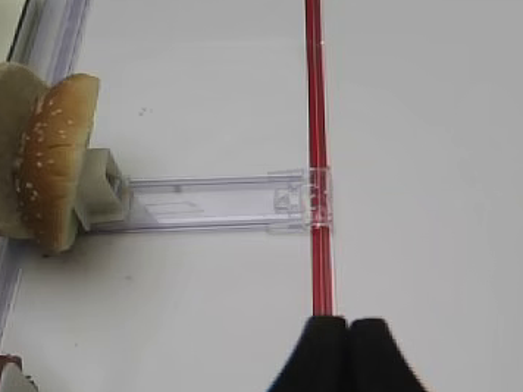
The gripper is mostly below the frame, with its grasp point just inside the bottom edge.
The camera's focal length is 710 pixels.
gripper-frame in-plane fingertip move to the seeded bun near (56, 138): 132 millimetres left, 31 millimetres down.
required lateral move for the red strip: Left.
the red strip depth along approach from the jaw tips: 363 millimetres.
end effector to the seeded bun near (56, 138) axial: 213 millimetres.
